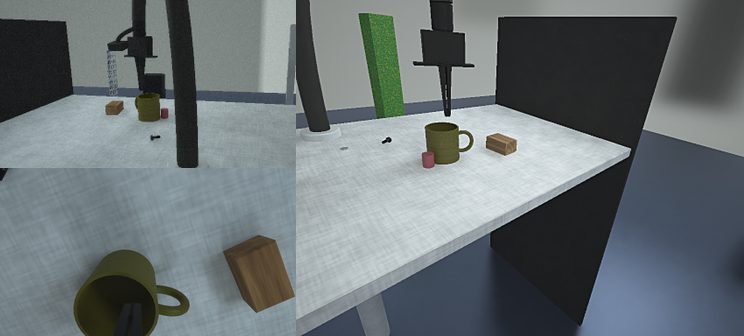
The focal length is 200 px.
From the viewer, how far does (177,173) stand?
0.775 feet

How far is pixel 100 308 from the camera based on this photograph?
241mm

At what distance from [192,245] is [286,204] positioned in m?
0.122

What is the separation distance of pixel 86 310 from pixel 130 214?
0.394 ft

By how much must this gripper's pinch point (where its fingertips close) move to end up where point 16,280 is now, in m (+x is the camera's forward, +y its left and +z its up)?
(0.105, 0.162, 0.008)

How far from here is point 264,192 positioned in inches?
9.52

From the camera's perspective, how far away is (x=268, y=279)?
0.229m

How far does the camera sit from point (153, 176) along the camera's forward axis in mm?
237

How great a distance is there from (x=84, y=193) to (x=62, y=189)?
26 millimetres

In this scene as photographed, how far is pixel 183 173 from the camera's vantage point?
0.774ft

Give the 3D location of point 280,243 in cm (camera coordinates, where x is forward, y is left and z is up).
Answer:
(25.7, -16.8, 1.0)

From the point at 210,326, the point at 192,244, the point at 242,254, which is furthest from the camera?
the point at 210,326

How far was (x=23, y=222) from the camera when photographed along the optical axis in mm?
249

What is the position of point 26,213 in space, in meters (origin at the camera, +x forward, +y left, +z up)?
(0.246, 0.148, 0.047)

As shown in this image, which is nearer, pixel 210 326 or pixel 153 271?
pixel 153 271

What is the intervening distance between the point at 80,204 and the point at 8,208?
88mm

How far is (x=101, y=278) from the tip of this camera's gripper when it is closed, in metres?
0.112

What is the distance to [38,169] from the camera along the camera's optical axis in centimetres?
23.4

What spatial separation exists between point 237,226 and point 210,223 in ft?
0.114

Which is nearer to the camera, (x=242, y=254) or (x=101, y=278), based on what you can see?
(x=242, y=254)

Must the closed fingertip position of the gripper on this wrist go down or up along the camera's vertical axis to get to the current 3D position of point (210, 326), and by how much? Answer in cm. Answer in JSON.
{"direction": "down", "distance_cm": 6.0}

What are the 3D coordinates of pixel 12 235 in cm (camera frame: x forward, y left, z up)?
(25.3, 17.0, 2.0)

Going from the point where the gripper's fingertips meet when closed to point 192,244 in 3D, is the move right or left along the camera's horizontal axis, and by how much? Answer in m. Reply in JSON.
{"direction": "right", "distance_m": 0.069}

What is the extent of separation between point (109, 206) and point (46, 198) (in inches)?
2.95

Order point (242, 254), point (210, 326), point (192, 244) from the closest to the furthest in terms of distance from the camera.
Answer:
point (242, 254) → point (192, 244) → point (210, 326)

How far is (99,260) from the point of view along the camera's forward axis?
26.1 centimetres

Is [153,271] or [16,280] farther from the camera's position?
[16,280]
